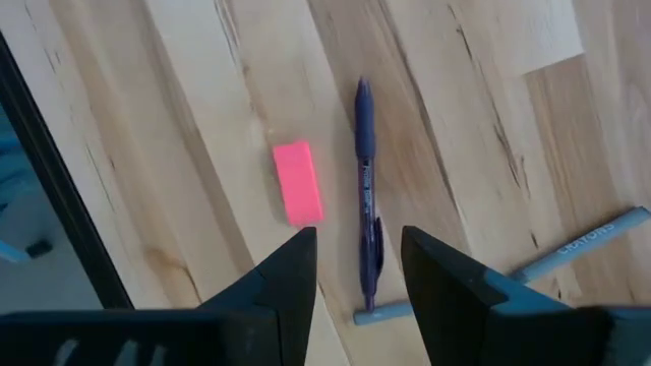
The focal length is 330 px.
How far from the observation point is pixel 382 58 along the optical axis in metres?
0.19

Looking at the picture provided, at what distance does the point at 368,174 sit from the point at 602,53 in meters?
0.14

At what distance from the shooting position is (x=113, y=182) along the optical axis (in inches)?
8.33

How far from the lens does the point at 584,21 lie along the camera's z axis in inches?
6.90

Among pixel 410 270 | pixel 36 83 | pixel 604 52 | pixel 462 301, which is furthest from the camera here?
pixel 36 83

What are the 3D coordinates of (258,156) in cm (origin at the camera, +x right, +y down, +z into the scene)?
(-4.5, -1.7, 20.1)

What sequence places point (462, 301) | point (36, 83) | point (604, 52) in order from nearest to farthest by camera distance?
point (462, 301)
point (604, 52)
point (36, 83)

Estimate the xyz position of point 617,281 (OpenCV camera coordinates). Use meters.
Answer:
(0.173, 0.059, 0.199)

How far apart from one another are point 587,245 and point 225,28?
0.811ft

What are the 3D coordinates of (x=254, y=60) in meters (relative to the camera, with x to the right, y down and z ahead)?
(-0.045, -0.072, 0.191)

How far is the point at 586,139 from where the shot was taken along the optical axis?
18.6 centimetres

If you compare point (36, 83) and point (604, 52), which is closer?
point (604, 52)

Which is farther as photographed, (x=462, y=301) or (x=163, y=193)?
(x=163, y=193)

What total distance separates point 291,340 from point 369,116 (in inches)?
5.59

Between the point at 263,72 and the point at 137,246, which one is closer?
the point at 263,72

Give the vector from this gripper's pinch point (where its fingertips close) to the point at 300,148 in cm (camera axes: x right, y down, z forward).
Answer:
(-2.9, -3.9, 8.4)

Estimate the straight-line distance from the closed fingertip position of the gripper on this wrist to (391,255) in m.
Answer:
0.10

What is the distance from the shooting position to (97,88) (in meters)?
0.20

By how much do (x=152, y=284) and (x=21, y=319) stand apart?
0.709 ft

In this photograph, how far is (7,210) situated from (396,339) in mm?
1266

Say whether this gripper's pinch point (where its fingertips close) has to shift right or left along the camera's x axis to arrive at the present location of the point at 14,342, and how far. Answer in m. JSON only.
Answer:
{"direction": "left", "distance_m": 0.044}

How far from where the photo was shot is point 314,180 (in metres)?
0.20

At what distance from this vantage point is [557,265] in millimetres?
197

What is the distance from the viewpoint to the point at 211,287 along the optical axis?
220 millimetres

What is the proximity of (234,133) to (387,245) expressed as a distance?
4.57 inches

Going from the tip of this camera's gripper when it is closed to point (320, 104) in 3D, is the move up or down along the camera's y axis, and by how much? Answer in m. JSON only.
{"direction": "up", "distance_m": 0.065}

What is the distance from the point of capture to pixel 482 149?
19.1 centimetres
